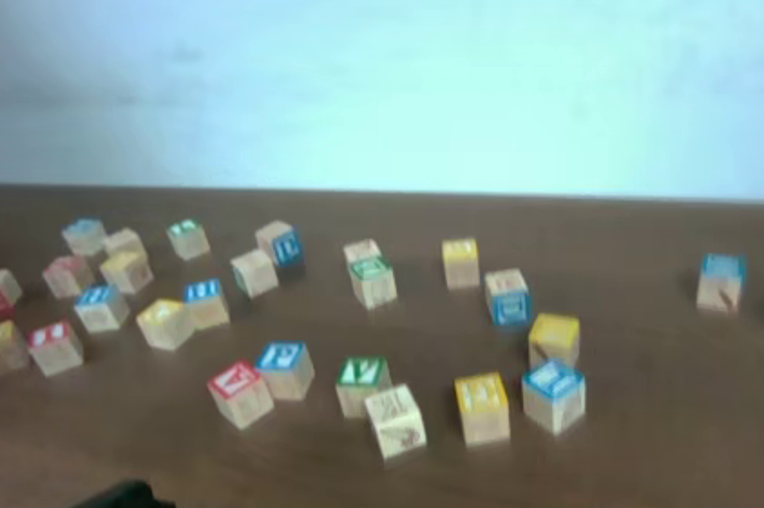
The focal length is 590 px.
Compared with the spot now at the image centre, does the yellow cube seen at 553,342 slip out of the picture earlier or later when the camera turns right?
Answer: later
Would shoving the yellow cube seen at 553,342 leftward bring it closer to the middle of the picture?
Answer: yes
